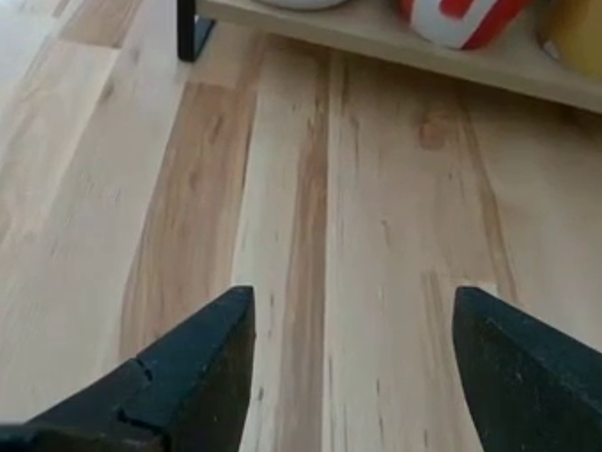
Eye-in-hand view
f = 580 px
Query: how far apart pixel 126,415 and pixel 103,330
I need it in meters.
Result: approximately 0.188 meters
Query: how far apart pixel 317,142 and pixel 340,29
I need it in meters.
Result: approximately 0.068 meters
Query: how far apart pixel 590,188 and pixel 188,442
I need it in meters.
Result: approximately 0.349 meters
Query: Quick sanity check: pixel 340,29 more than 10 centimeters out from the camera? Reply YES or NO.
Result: YES
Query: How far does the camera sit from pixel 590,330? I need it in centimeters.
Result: approximately 28.2 centimeters
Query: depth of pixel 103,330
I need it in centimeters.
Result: approximately 23.7 centimeters
